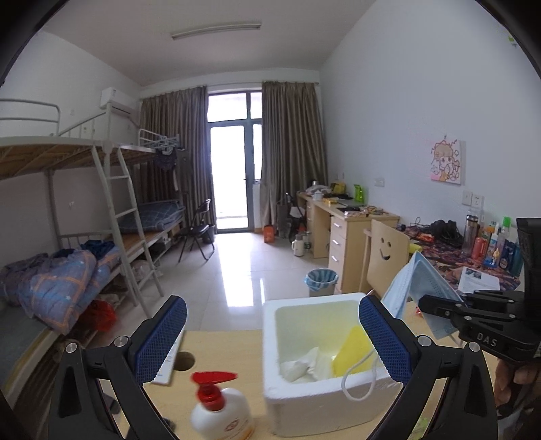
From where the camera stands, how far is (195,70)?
2.63 meters

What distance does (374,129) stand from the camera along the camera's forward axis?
183.8cm

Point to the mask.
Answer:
(412, 284)

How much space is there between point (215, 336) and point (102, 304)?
4.796ft

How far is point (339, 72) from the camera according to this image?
226.0 cm

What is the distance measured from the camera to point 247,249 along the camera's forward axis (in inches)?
118.55

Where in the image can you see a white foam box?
(304,402)

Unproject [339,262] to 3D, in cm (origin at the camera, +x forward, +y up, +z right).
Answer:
(179.9, -23.7, 60.6)

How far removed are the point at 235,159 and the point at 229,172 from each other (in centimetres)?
24.0

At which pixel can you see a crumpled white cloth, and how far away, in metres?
[302, 367], 0.218 metres

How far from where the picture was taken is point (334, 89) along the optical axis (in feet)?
8.41

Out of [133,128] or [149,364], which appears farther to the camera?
[133,128]

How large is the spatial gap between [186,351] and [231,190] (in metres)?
3.47

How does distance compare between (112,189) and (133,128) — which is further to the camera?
(133,128)

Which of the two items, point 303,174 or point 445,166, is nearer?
point 445,166

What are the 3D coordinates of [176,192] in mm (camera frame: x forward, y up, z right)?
(3207, 736, -1608)

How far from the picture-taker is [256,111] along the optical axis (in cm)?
325.8

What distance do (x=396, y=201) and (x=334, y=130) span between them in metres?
1.82

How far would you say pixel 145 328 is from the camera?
0.07 m

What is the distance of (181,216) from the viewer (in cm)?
323.1
